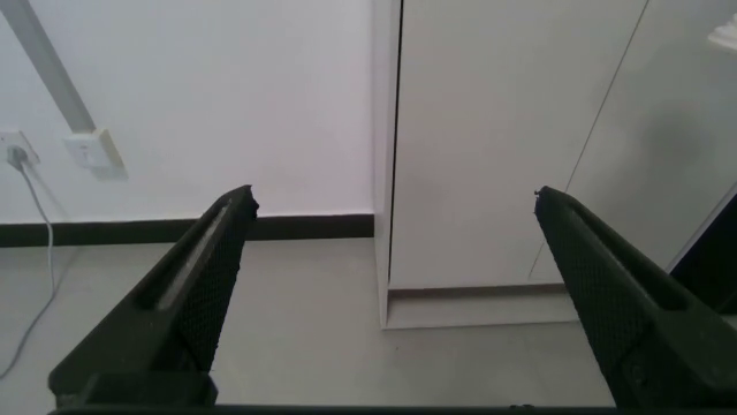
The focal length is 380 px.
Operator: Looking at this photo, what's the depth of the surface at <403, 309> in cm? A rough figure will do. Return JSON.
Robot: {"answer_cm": 71}
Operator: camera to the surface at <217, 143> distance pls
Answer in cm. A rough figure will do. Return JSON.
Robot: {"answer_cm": 70}
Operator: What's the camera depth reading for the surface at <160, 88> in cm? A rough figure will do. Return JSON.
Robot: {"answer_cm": 63}
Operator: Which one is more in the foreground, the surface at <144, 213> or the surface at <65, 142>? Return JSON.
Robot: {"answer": "surface at <65, 142>"}
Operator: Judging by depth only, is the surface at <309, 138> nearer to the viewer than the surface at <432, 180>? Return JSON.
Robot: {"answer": false}
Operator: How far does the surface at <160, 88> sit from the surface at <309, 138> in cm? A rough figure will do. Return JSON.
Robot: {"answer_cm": 26}
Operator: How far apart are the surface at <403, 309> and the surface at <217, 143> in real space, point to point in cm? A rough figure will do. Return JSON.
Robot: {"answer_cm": 47}
